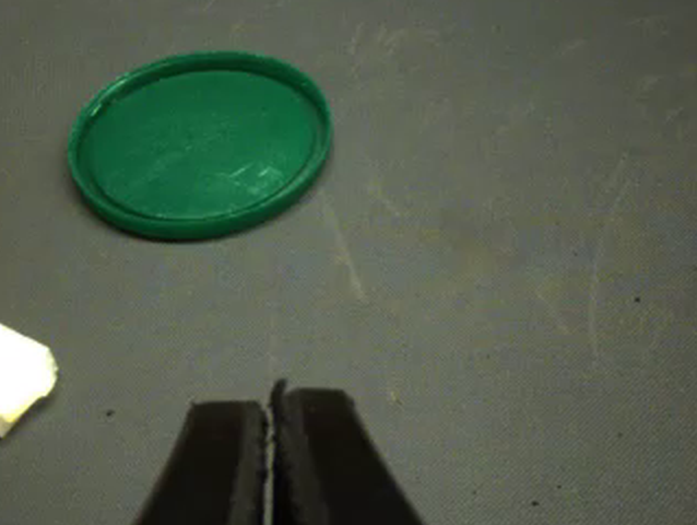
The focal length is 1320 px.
Estimate depth: pixel column 641, row 390. Report lengths in centimeters.
Roughly 29.9 centimetres.

Range to pixel column 542, row 27 (centimeters)?
Maybe 40.2 centimetres.

For this image, determine the depth of pixel column 73, row 502. Report lengths in centimeters.
Estimated at 28.4 centimetres.

Depth difference? pixel column 508, row 38 vs. pixel column 348, row 344. Report lengths in centimeters.
I'd say 8.6 centimetres.

